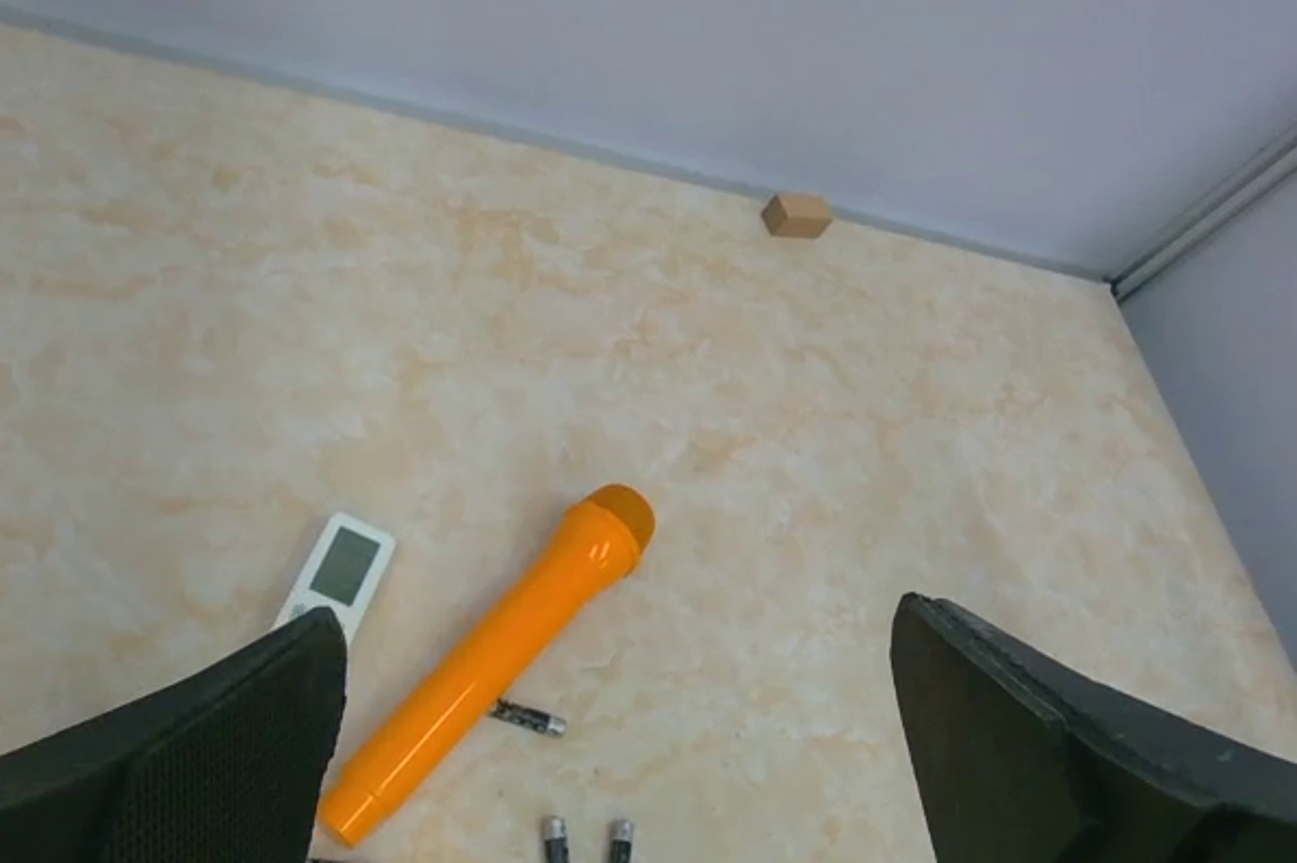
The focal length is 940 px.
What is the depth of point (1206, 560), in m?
0.809
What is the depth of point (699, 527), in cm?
58.5
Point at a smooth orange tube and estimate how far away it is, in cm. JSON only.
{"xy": [482, 662], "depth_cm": 44.8}
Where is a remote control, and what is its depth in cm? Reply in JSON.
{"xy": [341, 571], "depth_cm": 45.3}
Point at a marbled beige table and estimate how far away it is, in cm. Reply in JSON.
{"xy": [912, 415], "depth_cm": 72.8}
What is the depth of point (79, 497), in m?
0.435
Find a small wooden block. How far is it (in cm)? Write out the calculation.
Position in the image: (797, 213)
Endpoints: (762, 215), (831, 215)
Span in pixels = 831 - 762 = 69 px
Physical span ≈ 5.7 cm
Depth = focal length · physical span / span in pixels = 940 · 5.7 / 69 = 77.7 cm
